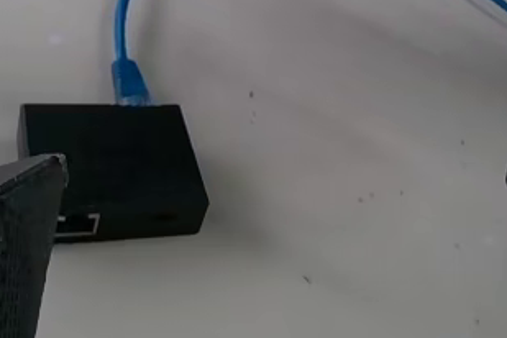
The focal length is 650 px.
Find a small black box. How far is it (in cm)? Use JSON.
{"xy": [137, 184], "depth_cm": 20.0}
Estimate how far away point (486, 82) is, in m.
0.33
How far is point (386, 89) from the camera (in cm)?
29.8
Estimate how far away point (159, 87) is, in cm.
25.7
